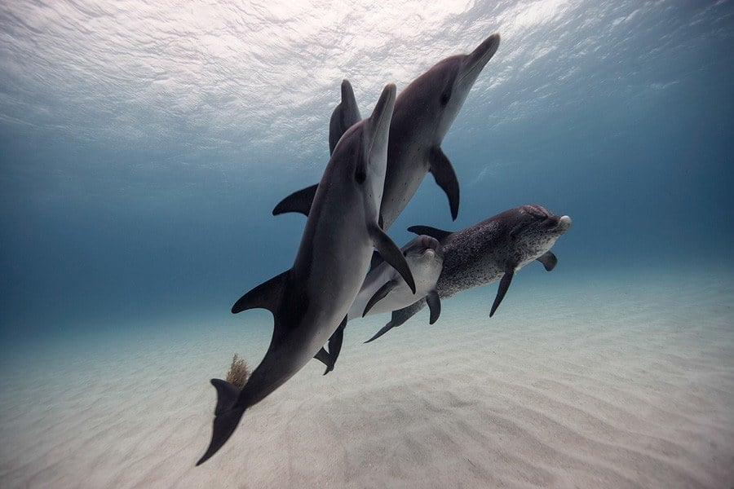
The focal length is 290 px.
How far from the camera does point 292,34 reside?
12383 mm

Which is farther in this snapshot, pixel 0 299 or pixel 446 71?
pixel 0 299

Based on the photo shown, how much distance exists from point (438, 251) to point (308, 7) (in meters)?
12.6

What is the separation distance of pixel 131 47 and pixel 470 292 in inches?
1078

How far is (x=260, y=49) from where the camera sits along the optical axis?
13039 mm

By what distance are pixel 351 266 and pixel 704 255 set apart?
140 ft

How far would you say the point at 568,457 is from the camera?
8.63 ft

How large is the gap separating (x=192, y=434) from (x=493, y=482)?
4237 mm

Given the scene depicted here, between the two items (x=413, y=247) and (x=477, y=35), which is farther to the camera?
(x=477, y=35)

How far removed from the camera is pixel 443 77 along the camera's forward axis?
224cm

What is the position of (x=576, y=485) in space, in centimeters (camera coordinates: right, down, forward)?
(171, 197, 234)

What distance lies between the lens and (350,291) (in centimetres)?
205

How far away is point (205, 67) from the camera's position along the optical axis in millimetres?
13820

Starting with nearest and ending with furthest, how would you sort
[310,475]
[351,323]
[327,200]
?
[327,200]
[310,475]
[351,323]

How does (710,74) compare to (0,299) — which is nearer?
(710,74)

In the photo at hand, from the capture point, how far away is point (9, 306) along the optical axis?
73.4 m

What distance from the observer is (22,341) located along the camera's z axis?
78.7 feet

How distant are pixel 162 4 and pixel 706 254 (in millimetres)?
46528

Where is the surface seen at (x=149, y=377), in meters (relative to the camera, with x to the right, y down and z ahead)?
(-6.53, 4.01, 8.62)

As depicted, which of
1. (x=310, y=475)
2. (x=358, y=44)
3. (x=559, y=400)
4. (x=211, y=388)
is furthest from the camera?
(x=358, y=44)

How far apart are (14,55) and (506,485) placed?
2158cm

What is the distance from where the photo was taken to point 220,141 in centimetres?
2166

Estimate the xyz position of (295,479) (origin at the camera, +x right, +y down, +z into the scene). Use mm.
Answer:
(-702, 2314, 2820)
